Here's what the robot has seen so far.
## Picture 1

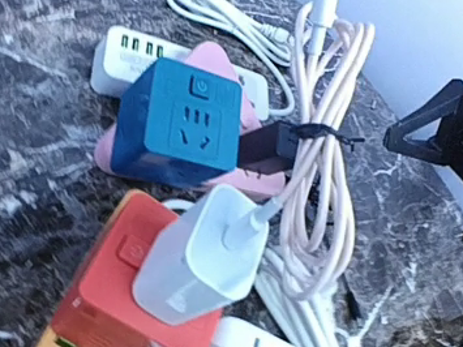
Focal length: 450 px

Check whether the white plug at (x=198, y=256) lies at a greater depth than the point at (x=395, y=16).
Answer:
no
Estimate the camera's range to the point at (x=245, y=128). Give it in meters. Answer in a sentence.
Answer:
Looking through the camera, the point at (x=245, y=128) is about 0.353 m away.
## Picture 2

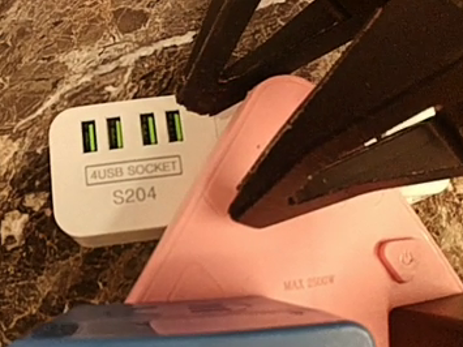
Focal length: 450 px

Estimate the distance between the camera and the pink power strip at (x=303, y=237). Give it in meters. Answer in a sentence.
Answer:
The camera is separated from the pink power strip at (x=303, y=237) by 0.129 m.
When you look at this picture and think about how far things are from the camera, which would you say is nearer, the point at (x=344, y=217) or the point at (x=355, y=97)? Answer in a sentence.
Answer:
In the comparison between the point at (x=344, y=217) and the point at (x=355, y=97), the closer to the camera is the point at (x=355, y=97).
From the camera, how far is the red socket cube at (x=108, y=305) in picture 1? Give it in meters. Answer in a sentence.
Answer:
By my estimate, the red socket cube at (x=108, y=305) in picture 1 is 0.162 m from the camera.
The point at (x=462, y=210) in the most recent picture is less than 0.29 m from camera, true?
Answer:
yes
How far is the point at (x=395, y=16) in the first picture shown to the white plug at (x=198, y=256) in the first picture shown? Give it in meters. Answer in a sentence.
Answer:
Measured in 3D, the distance from the point at (x=395, y=16) in the first picture shown to the white plug at (x=198, y=256) in the first picture shown is 0.724 m.
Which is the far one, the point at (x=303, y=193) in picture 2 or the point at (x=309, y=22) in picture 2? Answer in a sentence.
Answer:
Of the two, the point at (x=303, y=193) in picture 2 and the point at (x=309, y=22) in picture 2, the farther is the point at (x=309, y=22) in picture 2.
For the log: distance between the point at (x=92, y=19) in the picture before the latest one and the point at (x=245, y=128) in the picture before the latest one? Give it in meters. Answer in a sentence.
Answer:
Going straight from the point at (x=92, y=19) in the picture before the latest one to the point at (x=245, y=128) in the picture before the latest one covers 0.189 m.
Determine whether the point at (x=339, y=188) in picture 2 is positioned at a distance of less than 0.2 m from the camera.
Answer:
yes
